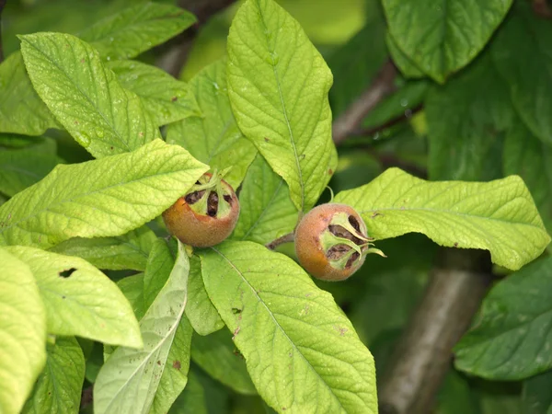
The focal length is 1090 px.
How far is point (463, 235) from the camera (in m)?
0.502
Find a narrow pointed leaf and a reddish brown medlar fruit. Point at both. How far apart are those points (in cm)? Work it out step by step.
Narrow pointed leaf: pixel (86, 94), depth ≈ 49.2 cm
Reddish brown medlar fruit: pixel (332, 242), depth ≈ 48.1 cm
Gap across the image ≈ 12.9 cm
Depth gap = 49.2 - 48.1 = 1.1 cm
Total distance = √(gap across the image² + depth gap²) = √(12.9² + 1.1²) = 12.9 cm
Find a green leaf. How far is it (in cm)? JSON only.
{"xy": [454, 214], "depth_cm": 51.2}
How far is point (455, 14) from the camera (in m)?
0.635
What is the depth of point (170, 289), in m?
0.460
